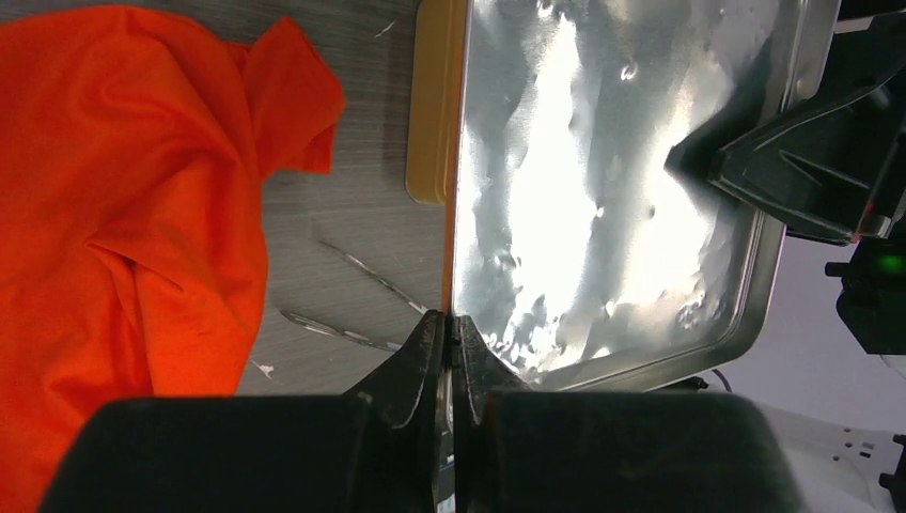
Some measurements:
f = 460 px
- how far left-right is the orange cloth at (158, 114) relative to the hand
- 6.8 inches left or so.
- What forward advance puts the fingertips level with the metal tray at (611, 269)?
- Around 1.2 inches forward.
- What's the approach distance from the fingertips to the orange cloth at (158, 114)?
- 6.3 inches.
